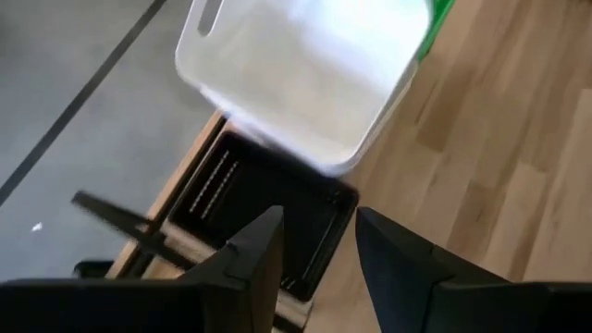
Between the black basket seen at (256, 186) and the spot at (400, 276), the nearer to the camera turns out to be the spot at (400, 276).
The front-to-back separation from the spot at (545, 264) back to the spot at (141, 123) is 113.5 cm.
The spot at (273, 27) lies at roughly 31.6 cm from the camera.
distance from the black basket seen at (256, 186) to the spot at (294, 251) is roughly 8.8 cm
